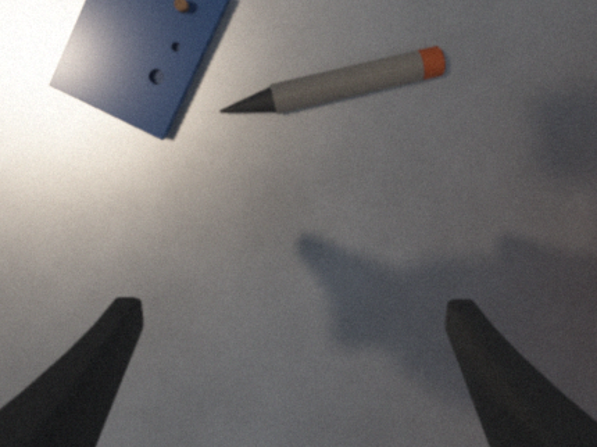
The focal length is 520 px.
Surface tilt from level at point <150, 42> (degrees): 0 degrees
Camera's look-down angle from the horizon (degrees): 74 degrees
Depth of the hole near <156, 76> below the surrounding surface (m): 0.005 m
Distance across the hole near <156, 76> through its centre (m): 0.007 m
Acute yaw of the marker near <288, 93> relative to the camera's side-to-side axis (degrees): 13 degrees
